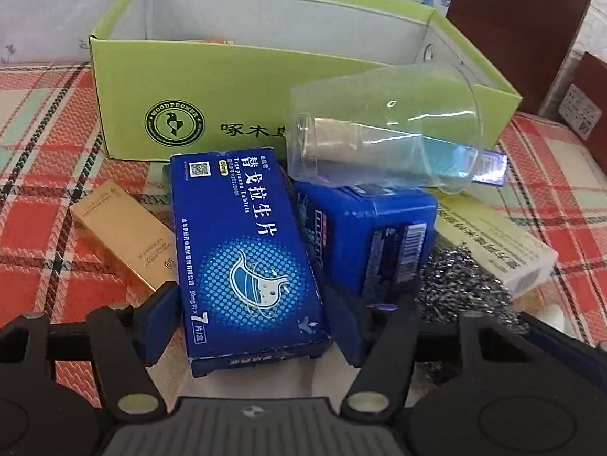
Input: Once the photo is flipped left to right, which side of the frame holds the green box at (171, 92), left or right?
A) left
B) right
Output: B
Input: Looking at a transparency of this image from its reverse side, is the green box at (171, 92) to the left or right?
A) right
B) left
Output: A
